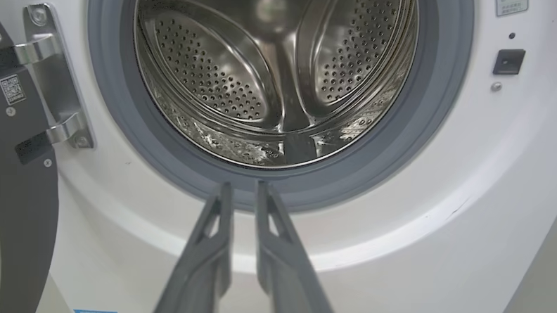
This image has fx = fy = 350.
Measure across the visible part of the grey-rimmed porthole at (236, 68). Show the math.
True size ≈ 34.3 cm
Edges: (94, 68), (465, 68)
Apparent size = 465 − 94 = 371 px
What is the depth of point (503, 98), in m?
0.319
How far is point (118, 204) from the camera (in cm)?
41.4
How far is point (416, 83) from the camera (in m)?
0.343
